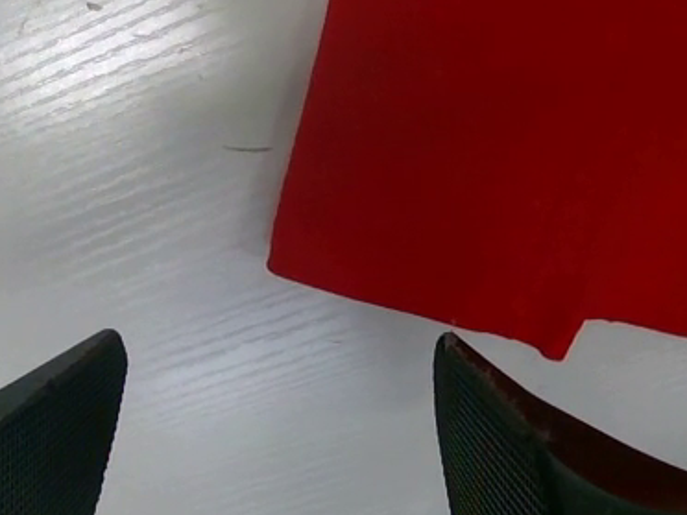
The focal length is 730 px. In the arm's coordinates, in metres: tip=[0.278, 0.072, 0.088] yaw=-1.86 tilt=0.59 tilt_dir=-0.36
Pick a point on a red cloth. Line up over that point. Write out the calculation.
Red cloth: pixel (601, 96)
Where the gripper would land: (273, 254)
Offset right in the picture ≈ 0.096 m
Offset up in the picture ≈ 0.045 m
Picture right, in the arm's axes = (cos(yaw), sin(yaw)) = (cos(-1.86), sin(-1.86)) = (-0.285, -0.958)
Picture up, in the arm's axes = (-sin(yaw), cos(yaw)) = (0.958, -0.285)
Move = offset right * picture right + offset up * picture up = 0.096 * (-0.285, -0.958) + 0.045 * (0.958, -0.285) = (0.016, -0.105) m
New position = tip + move = (0.278, 0.072) + (0.016, -0.105) = (0.294, -0.033) m
Length of the move = sqrt(0.016^2 + (-0.105)^2) = 0.106 m
Lined up before moving (within 0.02 m)? 0.106 >= 0.02, so no
